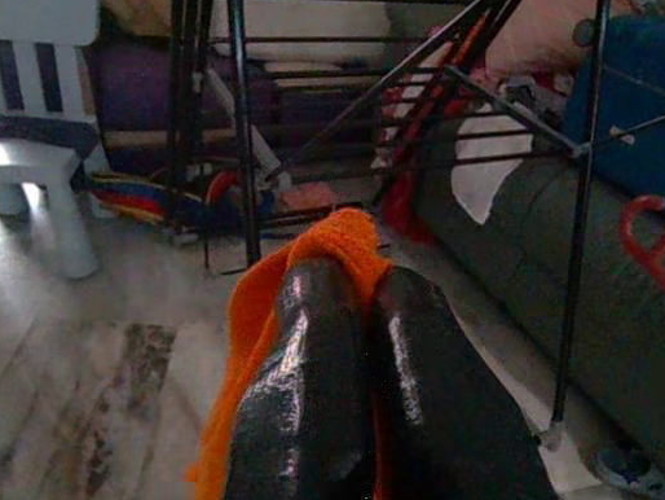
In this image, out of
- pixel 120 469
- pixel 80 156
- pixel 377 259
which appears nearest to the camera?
pixel 377 259

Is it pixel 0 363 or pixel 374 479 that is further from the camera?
pixel 0 363

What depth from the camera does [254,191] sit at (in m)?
0.631

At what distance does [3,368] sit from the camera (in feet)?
3.101

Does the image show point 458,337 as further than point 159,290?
No

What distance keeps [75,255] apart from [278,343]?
1172mm

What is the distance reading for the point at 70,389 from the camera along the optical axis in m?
0.934

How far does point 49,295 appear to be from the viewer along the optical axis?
1.100 meters

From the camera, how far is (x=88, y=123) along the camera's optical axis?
116.3 centimetres

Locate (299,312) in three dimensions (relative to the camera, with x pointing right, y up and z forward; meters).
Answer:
(-0.005, -0.009, 0.073)

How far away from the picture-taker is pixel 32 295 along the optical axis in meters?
1.093

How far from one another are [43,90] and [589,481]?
1339mm

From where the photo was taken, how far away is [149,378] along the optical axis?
97.4 centimetres

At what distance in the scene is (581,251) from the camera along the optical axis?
0.849 metres

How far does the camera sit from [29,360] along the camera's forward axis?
0.968 meters

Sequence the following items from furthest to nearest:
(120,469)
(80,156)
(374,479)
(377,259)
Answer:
(80,156)
(120,469)
(377,259)
(374,479)

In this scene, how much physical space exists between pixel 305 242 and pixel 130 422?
3.039 feet

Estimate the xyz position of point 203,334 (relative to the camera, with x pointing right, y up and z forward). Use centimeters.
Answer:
(-26.3, -17.3, 107.3)

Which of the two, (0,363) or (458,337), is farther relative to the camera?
(0,363)

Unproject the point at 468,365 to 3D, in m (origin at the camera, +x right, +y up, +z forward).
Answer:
(0.017, -0.015, 0.067)

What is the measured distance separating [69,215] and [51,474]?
500 millimetres

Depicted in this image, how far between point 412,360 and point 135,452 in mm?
917

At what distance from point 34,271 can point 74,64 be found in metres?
0.458
